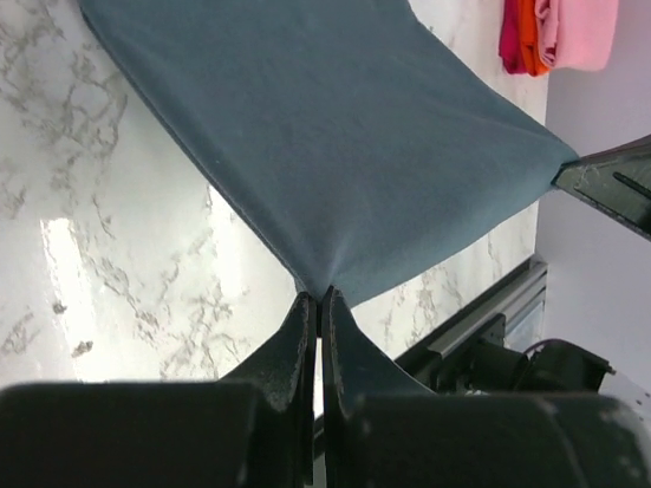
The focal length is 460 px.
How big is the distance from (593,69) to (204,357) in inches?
23.54

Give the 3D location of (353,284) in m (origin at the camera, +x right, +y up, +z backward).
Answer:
(0.010, -0.014, -0.168)

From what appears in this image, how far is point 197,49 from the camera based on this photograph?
23.9cm

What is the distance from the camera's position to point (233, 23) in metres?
0.254

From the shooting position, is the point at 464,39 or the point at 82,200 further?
the point at 464,39

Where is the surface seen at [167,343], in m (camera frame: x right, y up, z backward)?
(-0.092, -0.057, -0.267)

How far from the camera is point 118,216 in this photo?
9.19 inches

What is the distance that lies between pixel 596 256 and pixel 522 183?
1.965ft

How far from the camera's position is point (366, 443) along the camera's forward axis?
0.106ft

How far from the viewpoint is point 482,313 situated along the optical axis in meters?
0.611

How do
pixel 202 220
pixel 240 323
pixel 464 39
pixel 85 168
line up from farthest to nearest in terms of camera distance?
pixel 464 39 > pixel 240 323 > pixel 202 220 > pixel 85 168

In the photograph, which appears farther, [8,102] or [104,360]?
[104,360]

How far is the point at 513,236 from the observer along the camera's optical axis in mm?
667

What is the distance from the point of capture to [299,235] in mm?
168

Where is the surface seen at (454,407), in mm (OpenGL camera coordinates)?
(9, -11, -32)

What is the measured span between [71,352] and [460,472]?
0.242 metres

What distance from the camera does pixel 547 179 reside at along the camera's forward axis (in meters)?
0.286

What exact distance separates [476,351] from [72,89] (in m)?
0.527

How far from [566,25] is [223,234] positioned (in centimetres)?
45.7

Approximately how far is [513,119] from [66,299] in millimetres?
277

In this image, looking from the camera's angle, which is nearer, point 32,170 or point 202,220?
point 32,170

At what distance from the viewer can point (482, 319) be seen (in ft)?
1.986

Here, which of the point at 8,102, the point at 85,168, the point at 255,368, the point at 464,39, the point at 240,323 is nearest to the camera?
the point at 255,368
